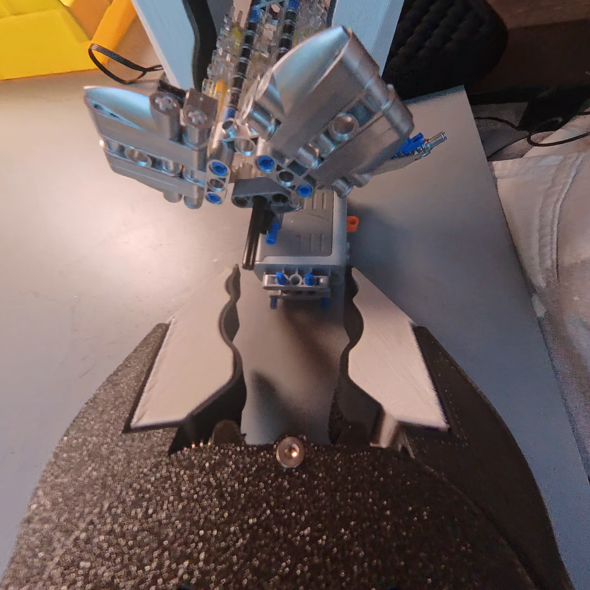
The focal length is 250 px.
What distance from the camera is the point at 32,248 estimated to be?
207 millimetres

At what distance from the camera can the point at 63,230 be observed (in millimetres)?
210

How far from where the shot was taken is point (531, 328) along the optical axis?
0.466 ft

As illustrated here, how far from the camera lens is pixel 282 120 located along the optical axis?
0.062m

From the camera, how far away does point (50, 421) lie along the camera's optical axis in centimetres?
15.8

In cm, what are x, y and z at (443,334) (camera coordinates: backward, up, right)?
(-14.7, -2.3, 8.8)

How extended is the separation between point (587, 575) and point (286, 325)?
0.575 ft

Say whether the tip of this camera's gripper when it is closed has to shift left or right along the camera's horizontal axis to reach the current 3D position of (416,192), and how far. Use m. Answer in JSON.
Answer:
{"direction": "right", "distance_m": 0.089}

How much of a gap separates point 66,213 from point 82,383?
15.2 centimetres

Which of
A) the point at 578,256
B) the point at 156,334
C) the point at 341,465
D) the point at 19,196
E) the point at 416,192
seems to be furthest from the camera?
the point at 19,196

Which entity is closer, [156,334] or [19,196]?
[156,334]

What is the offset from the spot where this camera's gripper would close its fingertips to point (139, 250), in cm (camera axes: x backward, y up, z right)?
(-4.2, 2.1, -12.3)

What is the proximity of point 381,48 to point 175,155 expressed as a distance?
7.8 centimetres

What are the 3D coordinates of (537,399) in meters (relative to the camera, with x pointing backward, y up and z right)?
(-0.131, -0.055, 0.128)

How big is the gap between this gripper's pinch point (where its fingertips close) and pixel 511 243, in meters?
0.142

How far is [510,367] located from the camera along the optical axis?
0.450 ft

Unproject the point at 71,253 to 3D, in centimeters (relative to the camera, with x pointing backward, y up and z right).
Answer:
(-20.1, 3.4, -18.1)

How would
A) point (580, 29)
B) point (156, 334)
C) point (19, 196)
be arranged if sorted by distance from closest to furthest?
point (156, 334) → point (19, 196) → point (580, 29)

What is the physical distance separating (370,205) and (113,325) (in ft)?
0.668

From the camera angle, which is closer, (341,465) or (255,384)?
(341,465)

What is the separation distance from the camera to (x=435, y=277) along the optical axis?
6.27 inches

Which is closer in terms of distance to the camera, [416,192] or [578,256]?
[578,256]

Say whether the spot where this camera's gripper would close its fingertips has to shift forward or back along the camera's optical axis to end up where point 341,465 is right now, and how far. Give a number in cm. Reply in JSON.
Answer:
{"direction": "back", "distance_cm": 10.3}

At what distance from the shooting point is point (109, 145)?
0.077 meters

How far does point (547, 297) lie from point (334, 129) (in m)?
0.162

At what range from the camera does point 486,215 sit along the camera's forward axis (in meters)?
0.169

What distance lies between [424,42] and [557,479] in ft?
1.017
